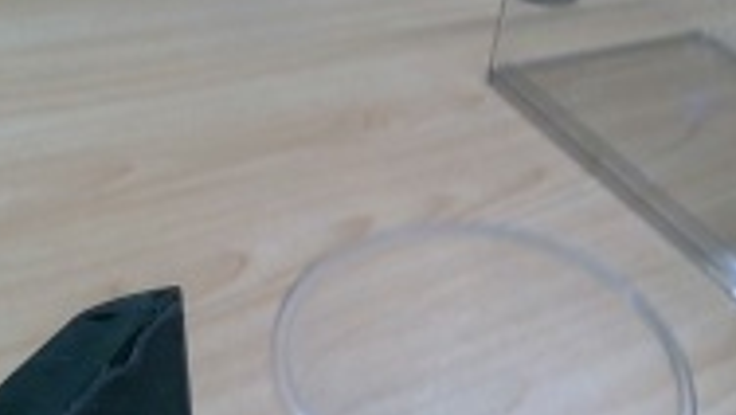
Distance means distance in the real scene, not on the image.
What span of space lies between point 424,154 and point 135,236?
122 mm

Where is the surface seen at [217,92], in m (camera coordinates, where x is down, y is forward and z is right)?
(-0.048, 0.370, -0.063)

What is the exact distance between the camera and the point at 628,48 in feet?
1.06

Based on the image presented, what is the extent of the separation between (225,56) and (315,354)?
26.5cm

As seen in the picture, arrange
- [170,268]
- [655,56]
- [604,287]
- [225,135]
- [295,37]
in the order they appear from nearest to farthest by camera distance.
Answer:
[604,287]
[170,268]
[655,56]
[225,135]
[295,37]

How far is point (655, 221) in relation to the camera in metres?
0.33

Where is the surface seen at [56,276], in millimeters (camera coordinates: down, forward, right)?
(22, 273, -98)

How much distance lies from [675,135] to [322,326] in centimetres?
20.9

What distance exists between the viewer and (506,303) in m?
0.16

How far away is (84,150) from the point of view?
326 millimetres

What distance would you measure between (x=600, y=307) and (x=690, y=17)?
17.9cm

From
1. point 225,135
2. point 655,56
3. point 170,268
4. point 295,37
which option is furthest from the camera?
point 295,37

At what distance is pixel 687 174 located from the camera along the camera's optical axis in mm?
311

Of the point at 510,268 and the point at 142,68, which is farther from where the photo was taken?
the point at 142,68

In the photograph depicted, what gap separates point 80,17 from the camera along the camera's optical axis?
0.41 meters

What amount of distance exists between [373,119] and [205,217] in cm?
9.6

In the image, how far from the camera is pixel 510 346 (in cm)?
16.7

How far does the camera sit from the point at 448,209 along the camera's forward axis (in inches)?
12.74

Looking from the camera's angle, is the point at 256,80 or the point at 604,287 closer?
the point at 604,287

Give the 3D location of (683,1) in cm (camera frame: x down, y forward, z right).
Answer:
(-7.1, 29.8, 11.0)

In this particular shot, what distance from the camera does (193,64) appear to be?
38.5 centimetres

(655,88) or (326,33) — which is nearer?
(655,88)

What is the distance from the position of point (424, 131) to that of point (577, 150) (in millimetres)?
65
